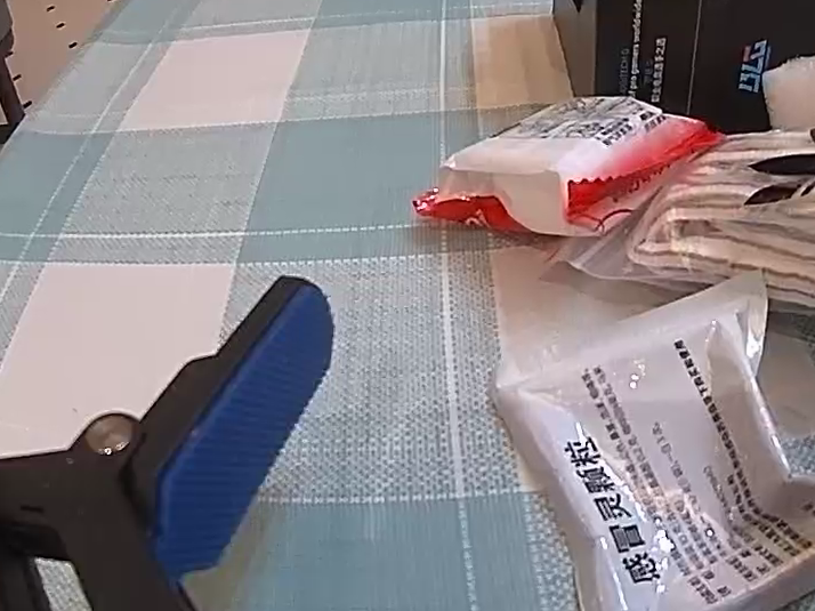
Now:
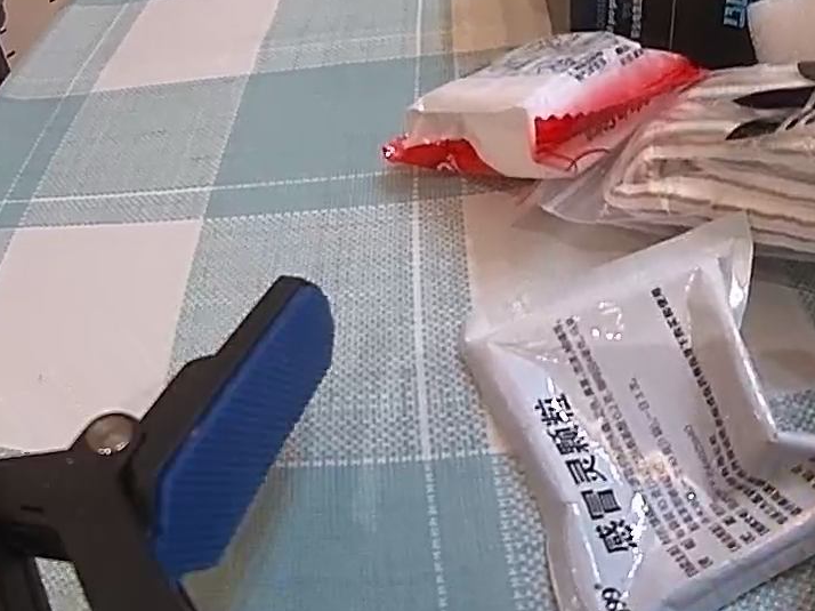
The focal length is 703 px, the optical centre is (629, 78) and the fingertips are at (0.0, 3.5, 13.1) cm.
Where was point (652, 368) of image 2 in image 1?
[674, 415]
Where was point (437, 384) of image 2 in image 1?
[469, 427]
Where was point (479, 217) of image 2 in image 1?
[507, 270]
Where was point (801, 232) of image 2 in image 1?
[813, 289]
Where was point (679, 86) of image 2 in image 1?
[698, 150]
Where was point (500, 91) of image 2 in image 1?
[531, 154]
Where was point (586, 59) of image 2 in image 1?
[612, 125]
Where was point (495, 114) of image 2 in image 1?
[527, 176]
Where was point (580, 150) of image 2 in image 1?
[607, 211]
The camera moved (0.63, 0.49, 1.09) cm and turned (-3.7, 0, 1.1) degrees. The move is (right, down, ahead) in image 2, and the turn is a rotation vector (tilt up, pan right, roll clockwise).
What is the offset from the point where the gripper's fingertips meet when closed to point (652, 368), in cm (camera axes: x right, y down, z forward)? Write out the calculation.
Match in image 1: (674, 415)
Lens distortion: too large to triangulate
Estimated depth ≈ 12.9 cm
Right of the camera ≈ 0.5 cm
Down from the camera ≈ 5.7 cm
From the fingertips = (right, down, depth) − fingertips = (0.5, 5.7, 12.9) − (0.0, 3.5, 13.1) = (0.5, 2.2, -0.2) cm
Between the fingers? no
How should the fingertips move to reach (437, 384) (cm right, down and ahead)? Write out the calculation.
Match in image 1: (469, 427)
Lens distortion: significant, but it mostly cancels in the depth
With the camera's turn undone = (469, 427) rotated by (3.7, 0, -1.1) degrees = (480, 375)
Disparity in x = 480 − 437 = 43 px
Pixels from centre = 480 − 629 = -149 px
Depth = (focal length × move right − pixels from centre × move ahead) / disparity = (703 × 0.63 − (-149) × 1.09) / 43 = (442.89 − (-162.41)) / 43 = 605.3 / 43 = 14.1 cm
Right of the camera ≈ -4.2 cm
Down from the camera ≈ 6.8 cm
From the fingertips = (right, down, depth) − fingertips = (-4.2, 6.8, 14.1) − (0.0, 3.5, 13.1) = (-4.2, 3.3, 1.0) cm
Between the fingers? no
